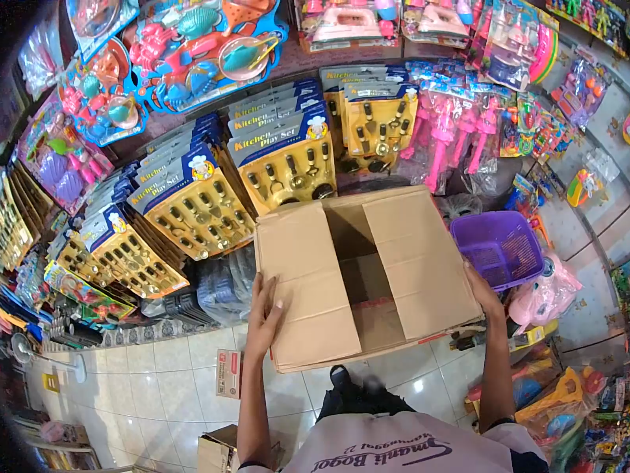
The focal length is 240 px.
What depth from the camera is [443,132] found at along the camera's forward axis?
2.102ft

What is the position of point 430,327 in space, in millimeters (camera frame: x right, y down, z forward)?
(217, 174, 402)

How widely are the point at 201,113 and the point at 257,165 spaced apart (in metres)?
0.336

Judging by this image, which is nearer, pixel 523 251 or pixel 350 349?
pixel 350 349

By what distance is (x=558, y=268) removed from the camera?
23.06 inches

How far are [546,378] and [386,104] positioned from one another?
4.883ft

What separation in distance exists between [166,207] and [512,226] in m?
1.253

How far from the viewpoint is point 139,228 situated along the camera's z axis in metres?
0.649

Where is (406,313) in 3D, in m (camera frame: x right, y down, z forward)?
(0.174, 0.148, 0.426)

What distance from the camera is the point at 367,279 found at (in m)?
0.776

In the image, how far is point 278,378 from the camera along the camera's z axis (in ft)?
4.682

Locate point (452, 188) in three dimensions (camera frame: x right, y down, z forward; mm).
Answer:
(867, -318, 1349)

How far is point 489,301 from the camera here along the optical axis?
383 millimetres

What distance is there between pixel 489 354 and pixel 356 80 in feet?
2.547

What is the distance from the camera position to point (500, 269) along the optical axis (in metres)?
0.805

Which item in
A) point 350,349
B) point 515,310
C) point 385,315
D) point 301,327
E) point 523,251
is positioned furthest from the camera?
point 515,310

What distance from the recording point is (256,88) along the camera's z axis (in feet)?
2.236

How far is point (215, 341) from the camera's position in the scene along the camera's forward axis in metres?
1.582

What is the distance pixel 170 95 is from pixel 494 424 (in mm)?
812

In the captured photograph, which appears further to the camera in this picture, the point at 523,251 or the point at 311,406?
the point at 311,406

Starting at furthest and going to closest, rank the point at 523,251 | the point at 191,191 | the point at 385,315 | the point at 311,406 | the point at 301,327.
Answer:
1. the point at 311,406
2. the point at 523,251
3. the point at 191,191
4. the point at 385,315
5. the point at 301,327

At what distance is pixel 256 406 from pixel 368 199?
0.519 m

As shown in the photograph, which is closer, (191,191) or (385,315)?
(385,315)
